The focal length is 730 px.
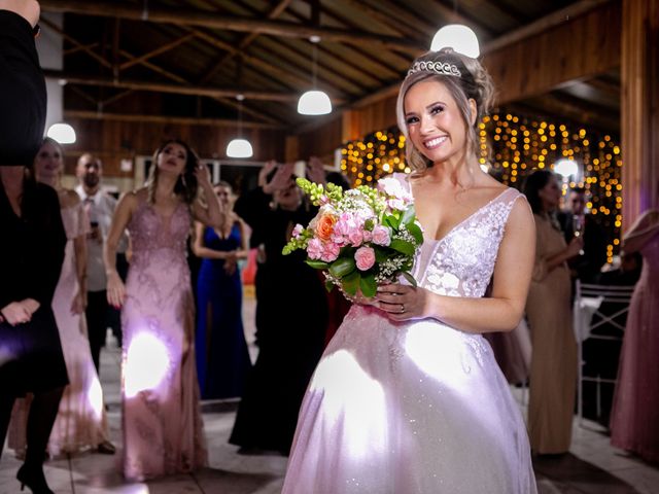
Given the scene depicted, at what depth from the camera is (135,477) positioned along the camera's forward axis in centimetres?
383

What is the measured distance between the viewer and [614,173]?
37.0 ft

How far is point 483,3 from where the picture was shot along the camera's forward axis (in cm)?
911

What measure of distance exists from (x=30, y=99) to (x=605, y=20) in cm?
779

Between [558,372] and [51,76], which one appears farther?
[51,76]

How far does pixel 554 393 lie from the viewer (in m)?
4.49

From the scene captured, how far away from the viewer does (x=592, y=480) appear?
3.97 m

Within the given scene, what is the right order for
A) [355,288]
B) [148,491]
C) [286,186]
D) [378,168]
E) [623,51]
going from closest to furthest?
[355,288] < [148,491] < [286,186] < [623,51] < [378,168]

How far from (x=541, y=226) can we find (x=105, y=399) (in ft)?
12.0

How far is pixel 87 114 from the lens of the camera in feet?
58.1

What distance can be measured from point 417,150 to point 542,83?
25.3 ft

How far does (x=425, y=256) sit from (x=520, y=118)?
32.3ft

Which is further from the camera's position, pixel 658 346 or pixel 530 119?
pixel 530 119

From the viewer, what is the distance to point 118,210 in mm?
4059

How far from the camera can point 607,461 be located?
433 cm

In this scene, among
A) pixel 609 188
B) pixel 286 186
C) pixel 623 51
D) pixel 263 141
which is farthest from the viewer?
pixel 263 141

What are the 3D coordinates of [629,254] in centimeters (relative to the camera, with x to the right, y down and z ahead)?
(205, 5, 500)

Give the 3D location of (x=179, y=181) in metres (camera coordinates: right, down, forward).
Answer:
(-0.88, -0.38, 4.27)

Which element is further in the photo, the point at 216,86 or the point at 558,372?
the point at 216,86

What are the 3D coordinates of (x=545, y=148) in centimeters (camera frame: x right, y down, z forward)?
(329, -150, 1115)

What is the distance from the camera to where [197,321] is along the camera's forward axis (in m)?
5.79

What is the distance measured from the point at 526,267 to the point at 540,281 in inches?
113

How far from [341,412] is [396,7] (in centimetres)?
921
